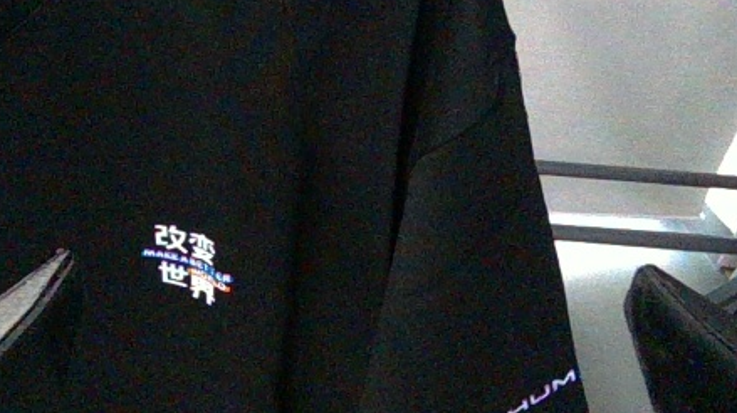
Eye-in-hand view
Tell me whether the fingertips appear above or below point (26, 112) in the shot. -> below
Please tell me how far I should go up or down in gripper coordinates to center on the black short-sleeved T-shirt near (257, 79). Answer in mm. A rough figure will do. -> 40 mm down
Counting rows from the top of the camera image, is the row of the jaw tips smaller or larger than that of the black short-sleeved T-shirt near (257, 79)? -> larger
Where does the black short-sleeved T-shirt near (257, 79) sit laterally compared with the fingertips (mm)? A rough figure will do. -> 22 mm to the left
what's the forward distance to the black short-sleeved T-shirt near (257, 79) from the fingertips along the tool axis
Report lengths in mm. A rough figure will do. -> 167 mm
